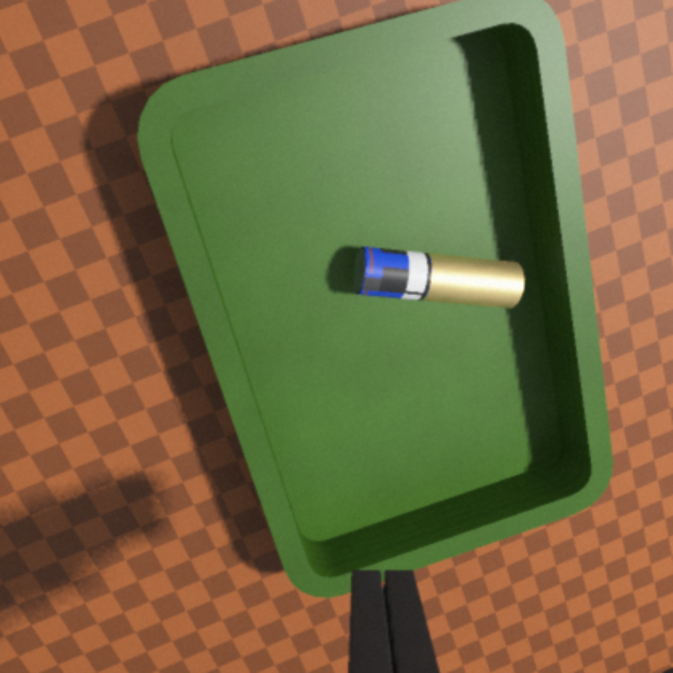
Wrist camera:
The battery @ column 437, row 277 has a depth from the camera of 8.2 inches.
Pixel column 300, row 140 has a depth from the camera of 8.0 inches.
The tray @ column 387, row 379 has a depth from the camera of 9.1 inches.
Pixel column 137, row 222 has a depth from the camera of 8.1 inches.
Pixel column 140, row 527 has a depth from the camera of 9.2 inches.
Pixel column 403, row 87 has a depth from the camera of 8.1 inches.
The distance between the camera and pixel column 398, row 367 comes out to 9.1 inches.
Straight-line distance, the battery @ column 437, row 277 to the tray @ column 387, row 379: 1.6 inches.
